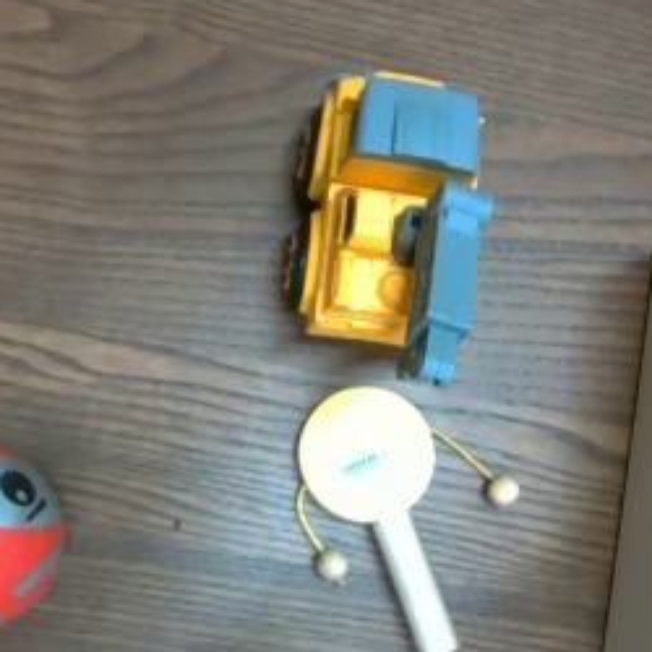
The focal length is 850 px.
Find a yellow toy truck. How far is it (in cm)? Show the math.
Location: (382, 251)
Edges: (369, 340), (414, 75)
Size in the image = sqrt((414 - 369)**2 + (340 - 75)**2) = 269 px
Real size ~ 8.6 cm
Distance from the camera = focal length * real size / size in the image = 850 * 8.6 / 269 = 27.2 cm
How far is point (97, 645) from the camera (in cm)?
30.4
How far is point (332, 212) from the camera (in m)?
0.283
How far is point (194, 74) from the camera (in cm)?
32.9
